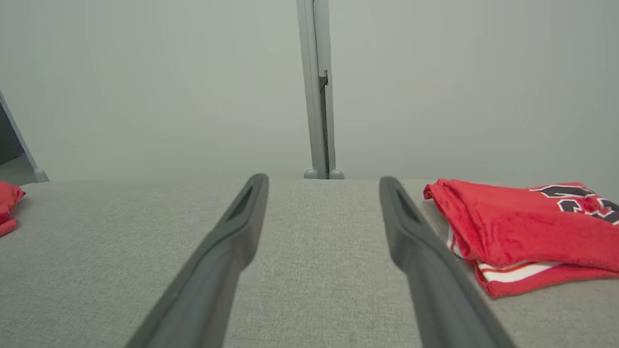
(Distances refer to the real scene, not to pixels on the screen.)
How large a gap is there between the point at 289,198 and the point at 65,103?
0.846 m

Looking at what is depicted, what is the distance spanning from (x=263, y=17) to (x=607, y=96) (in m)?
0.763

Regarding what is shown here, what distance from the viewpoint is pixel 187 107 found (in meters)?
0.764

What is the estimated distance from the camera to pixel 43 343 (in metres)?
0.235

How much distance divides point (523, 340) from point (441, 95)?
53.3 cm

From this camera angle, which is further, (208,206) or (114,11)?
(114,11)

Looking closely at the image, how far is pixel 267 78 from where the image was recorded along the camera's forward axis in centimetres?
68.3

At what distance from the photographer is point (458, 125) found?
0.636 metres

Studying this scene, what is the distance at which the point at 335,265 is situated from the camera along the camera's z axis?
0.278 meters

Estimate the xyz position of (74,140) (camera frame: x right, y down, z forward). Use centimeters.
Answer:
(-73.0, -10.3, 90.1)

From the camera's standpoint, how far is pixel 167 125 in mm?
803

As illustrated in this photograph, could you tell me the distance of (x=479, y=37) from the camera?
0.547m

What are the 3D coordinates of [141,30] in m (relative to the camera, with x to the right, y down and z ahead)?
(-0.409, -0.350, 0.694)

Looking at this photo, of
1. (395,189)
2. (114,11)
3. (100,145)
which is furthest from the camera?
(100,145)

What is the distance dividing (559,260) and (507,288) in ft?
0.201

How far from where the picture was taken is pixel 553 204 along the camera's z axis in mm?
297

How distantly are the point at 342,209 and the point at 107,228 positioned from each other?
305 mm

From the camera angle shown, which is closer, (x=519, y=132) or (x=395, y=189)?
(x=395, y=189)

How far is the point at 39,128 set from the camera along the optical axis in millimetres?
910

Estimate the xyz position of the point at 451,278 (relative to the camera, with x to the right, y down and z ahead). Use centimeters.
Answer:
(3.4, 2.5, 6.6)

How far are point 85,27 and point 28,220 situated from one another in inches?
21.86

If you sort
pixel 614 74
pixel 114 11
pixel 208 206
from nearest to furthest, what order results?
pixel 208 206
pixel 614 74
pixel 114 11
